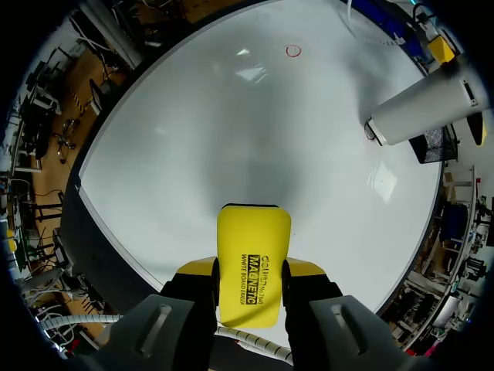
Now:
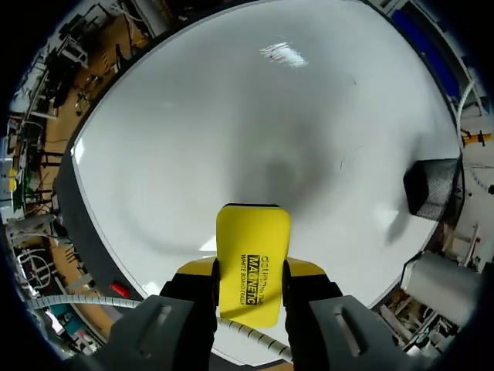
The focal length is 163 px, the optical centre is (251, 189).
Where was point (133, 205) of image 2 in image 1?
[185, 220]
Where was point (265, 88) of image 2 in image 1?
[295, 81]
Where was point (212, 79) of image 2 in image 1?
[245, 77]
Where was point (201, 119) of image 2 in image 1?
[249, 112]
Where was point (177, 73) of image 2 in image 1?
[203, 74]
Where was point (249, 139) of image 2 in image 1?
[299, 124]
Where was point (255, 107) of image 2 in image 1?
[293, 97]
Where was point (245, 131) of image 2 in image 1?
[294, 118]
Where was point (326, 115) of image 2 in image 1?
[345, 97]
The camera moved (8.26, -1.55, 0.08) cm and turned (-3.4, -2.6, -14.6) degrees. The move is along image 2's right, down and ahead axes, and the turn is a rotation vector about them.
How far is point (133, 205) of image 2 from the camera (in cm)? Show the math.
Same point in image 1: (185, 220)
Lens distortion: too large to triangulate
Depth by eye ≈ 16.9 cm
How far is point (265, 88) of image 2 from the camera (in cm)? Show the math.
Same point in image 1: (295, 81)
Lens distortion: too large to triangulate
Depth by eye ≈ 15.9 cm
